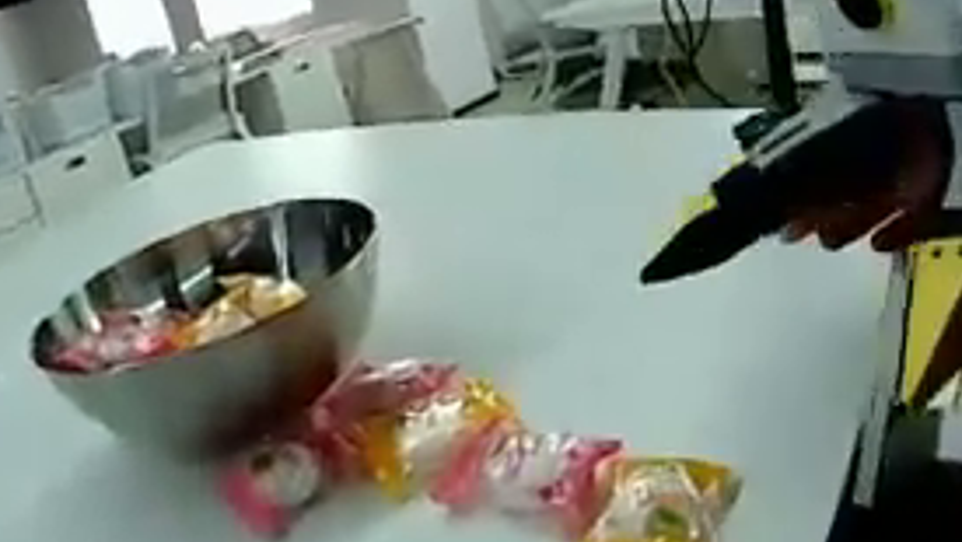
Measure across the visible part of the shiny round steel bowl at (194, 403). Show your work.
Actual span ≈ 15.7 cm
Opposite edges: (76, 405), (373, 256)
Span in the image = √((373 − 76)² + (405 − 256)²) = 332 px
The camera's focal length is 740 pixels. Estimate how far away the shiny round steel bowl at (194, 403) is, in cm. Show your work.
Depth = focal length × actual span ÷ span in the image = 740 × 15.7 ÷ 332 = 35.0 cm
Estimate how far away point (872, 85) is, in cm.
23.7
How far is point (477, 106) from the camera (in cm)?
450.9
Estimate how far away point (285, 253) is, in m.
0.453
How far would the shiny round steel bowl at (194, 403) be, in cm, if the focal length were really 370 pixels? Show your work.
Depth = focal length × actual span ÷ span in the image = 370 × 15.7 ÷ 332 = 17.5 cm
